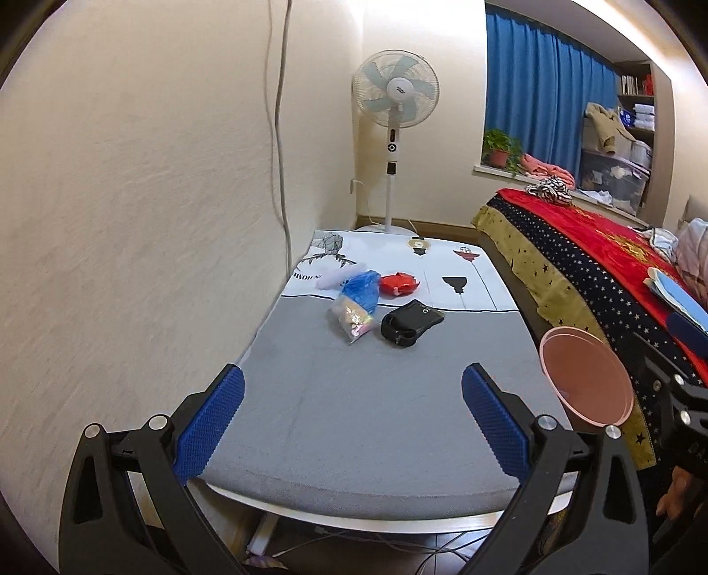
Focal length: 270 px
- Where along the depth axis is the spot at (479, 164), counting from the camera? Tell me briefly.
- Maybe 58.3 in.
- Out of the spot at (516, 148) and the spot at (531, 227), which is closer in? Tell me briefly.
- The spot at (531, 227), by the look of it.
- In terms of distance to the camera, which is greater: the spot at (512, 155) or the spot at (254, 222)? Tell me briefly.
- Farther: the spot at (512, 155)
- Hey, which is nearer the camera, the spot at (366, 93) or the spot at (514, 360)? Tell me briefly.
- The spot at (514, 360) is the nearer one.
